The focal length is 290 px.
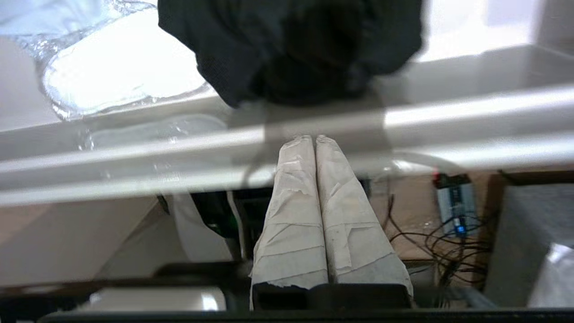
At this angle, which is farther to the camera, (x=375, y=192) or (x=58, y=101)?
(x=375, y=192)

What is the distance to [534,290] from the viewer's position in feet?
2.163

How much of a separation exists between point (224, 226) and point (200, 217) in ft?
0.252

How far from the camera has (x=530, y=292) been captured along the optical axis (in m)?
0.678

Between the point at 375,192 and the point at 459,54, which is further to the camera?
the point at 375,192

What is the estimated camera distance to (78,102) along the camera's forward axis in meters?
0.441

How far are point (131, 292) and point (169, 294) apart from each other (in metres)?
0.060

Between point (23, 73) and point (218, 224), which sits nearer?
point (23, 73)

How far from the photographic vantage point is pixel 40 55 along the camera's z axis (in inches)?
16.10

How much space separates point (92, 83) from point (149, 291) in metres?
0.306

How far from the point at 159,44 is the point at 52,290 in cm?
40.0

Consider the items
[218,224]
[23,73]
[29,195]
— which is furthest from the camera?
[218,224]

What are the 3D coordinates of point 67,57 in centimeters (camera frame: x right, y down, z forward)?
(-30.8, -14.7, 40.4)

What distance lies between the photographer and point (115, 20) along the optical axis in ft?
1.195

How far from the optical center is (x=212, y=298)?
1.168ft

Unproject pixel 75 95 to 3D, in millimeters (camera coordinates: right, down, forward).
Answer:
(-320, -102, 435)

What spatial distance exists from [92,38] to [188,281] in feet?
1.144

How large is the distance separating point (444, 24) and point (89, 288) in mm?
599

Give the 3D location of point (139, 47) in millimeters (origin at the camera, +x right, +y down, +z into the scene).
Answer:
(-194, -150, 377)

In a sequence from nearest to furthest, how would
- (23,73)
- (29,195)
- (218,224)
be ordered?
(29,195) → (23,73) → (218,224)

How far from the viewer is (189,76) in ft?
1.289

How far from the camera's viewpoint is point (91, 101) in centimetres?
43.6

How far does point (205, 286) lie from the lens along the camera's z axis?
37.5 centimetres
